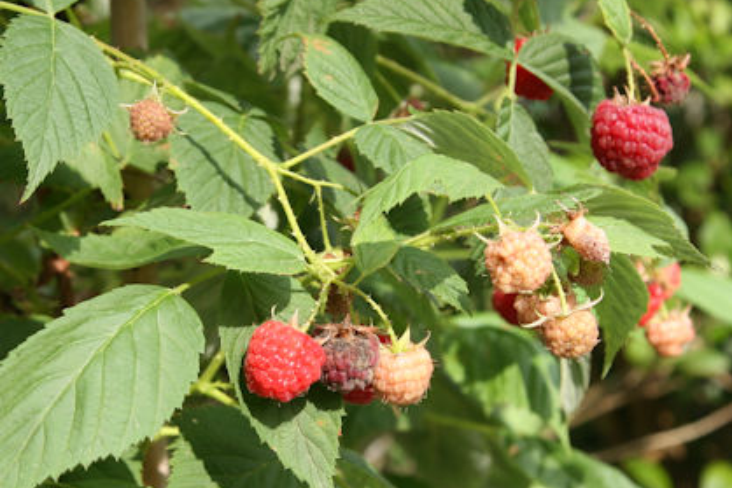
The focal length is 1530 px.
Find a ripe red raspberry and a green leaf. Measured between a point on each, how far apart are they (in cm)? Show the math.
Ripe red raspberry: at (629, 137), depth: about 37.9 cm
Green leaf: at (267, 417), depth: about 34.2 cm
Gap in the image plane: about 10.8 cm
Depth gap = 37.9 - 34.2 = 3.7 cm
Distance = sqrt(gap in the image plane^2 + depth gap^2) = sqrt(10.8^2 + 3.7^2) = 11.4 cm
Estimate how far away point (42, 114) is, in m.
0.338
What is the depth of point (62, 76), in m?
0.345
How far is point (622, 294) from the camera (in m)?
0.375
